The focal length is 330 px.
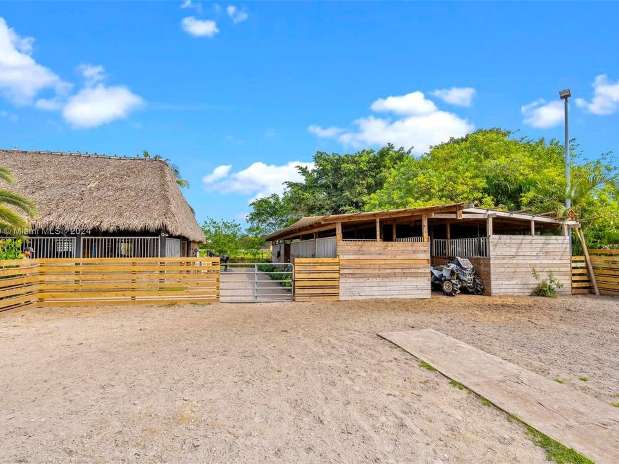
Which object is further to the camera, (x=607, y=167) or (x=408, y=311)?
(x=607, y=167)

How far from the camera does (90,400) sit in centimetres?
349

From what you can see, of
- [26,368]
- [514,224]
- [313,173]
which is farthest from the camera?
[313,173]

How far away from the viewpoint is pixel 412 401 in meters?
3.56

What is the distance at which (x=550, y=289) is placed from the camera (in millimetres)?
11713

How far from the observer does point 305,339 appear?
5.94 metres

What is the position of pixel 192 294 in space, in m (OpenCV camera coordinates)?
(-3.51, 1.87, 9.68)

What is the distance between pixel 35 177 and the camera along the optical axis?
46.7ft

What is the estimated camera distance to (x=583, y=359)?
5.05 meters

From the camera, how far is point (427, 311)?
8909 mm

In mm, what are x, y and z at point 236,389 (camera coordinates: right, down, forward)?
(-862, 1852, 3812)

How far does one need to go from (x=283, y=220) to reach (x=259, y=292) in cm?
1830

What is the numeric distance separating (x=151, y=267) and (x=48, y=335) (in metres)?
3.47

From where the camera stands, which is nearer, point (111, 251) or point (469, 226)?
point (111, 251)

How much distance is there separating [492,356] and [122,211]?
13.1 metres

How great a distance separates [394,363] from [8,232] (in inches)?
406

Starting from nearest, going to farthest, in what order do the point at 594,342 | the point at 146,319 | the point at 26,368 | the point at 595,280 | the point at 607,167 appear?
the point at 26,368 → the point at 594,342 → the point at 146,319 → the point at 595,280 → the point at 607,167

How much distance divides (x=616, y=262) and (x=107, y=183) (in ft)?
65.9

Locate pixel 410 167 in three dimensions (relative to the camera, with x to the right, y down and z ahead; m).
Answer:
(6.98, -4.49, 22.89)

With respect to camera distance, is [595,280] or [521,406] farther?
[595,280]

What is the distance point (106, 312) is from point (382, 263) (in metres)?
8.06

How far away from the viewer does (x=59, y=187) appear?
45.3 feet

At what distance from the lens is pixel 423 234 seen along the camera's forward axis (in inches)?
434
